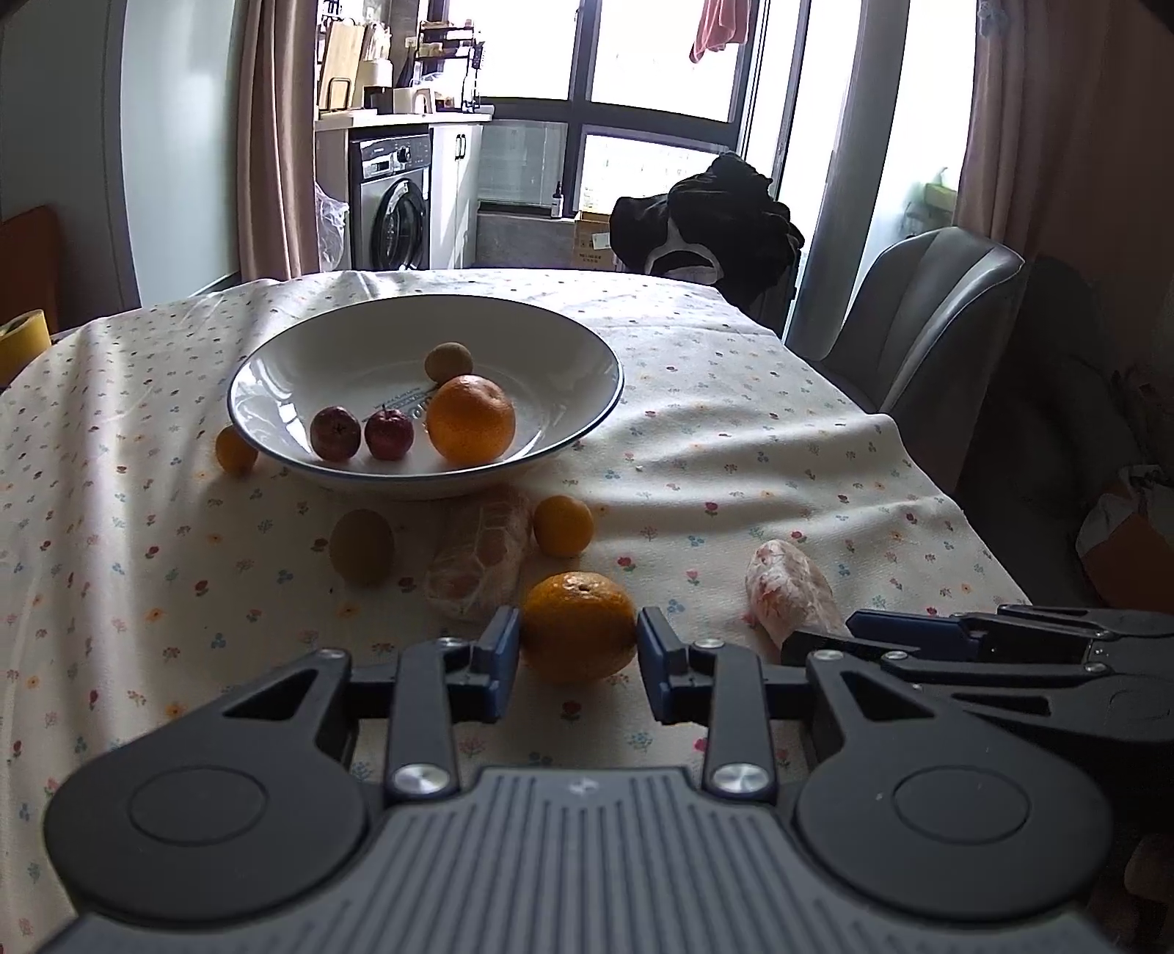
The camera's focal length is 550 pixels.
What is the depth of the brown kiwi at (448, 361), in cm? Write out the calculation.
True span: about 2.9 cm
Opposite edges: (425, 370), (470, 353)
Span in pixels = sqrt((470 - 425)^2 + (370 - 353)^2) = 48 px
Distance from the camera = focal length * true span / span in pixels = 550 * 2.9 / 48 = 33.2 cm
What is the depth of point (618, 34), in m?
2.003
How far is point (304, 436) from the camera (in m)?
0.256
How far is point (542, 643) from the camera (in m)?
0.142
